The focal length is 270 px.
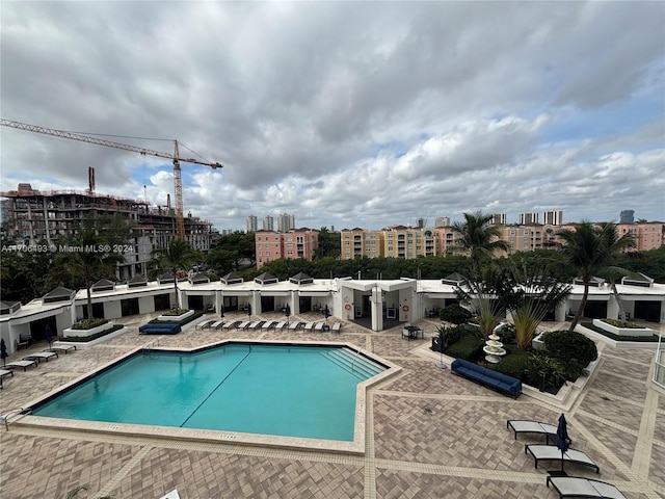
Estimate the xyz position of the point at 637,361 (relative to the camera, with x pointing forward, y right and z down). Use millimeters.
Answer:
(13000, 14771, 5410)

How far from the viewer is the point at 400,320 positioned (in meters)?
19.6

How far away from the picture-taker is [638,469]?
672 cm

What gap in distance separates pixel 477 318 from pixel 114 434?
52.6ft

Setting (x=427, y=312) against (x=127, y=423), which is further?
(x=427, y=312)

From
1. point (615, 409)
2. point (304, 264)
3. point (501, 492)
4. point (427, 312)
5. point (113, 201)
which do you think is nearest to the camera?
point (501, 492)

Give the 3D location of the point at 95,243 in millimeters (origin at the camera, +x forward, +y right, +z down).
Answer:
(17703, -15660, -377)

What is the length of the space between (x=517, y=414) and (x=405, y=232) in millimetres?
67545

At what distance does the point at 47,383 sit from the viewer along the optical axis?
38.5 feet

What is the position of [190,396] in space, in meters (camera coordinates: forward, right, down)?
(11.42, -6.04, 6.26)

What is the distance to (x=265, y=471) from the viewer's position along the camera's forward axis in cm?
689

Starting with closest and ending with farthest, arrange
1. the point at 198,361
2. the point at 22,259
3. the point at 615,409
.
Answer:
the point at 615,409 → the point at 198,361 → the point at 22,259

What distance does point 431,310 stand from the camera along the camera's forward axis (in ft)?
67.8

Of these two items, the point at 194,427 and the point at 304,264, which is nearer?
the point at 194,427

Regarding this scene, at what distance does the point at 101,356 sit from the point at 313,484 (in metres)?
14.8

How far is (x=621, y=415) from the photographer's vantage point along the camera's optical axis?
8.89 m

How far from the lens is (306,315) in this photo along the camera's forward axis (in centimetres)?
2202

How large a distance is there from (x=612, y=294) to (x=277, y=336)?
2362 centimetres

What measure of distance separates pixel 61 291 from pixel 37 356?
6.79m

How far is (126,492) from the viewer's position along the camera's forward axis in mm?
6305

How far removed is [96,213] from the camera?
194ft

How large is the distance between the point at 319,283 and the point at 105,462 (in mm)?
18099

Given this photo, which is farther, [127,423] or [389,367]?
[389,367]
